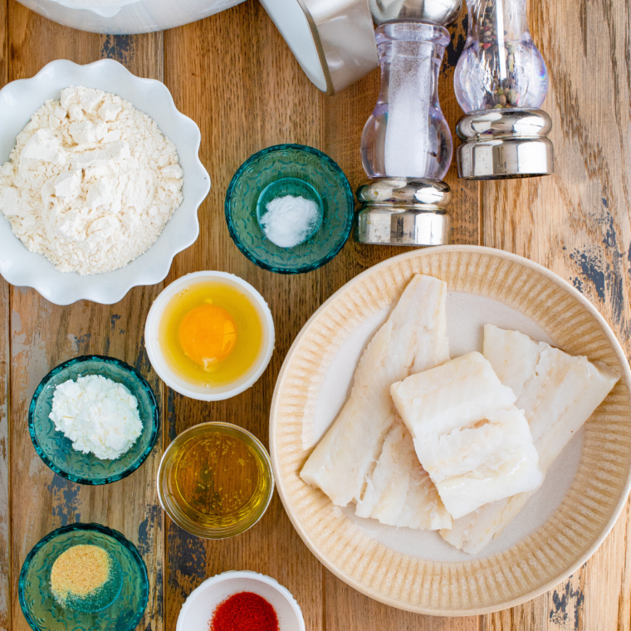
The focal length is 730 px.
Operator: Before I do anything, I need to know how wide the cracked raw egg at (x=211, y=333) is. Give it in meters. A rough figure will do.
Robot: 0.07 m
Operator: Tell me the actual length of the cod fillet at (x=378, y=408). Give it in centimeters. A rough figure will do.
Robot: 16 cm
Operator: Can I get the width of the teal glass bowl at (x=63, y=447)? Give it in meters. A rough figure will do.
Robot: 0.09 m
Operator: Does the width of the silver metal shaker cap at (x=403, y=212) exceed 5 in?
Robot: no
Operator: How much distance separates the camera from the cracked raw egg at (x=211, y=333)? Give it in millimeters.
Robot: 516 mm
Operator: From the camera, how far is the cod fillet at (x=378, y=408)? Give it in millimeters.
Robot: 501 mm
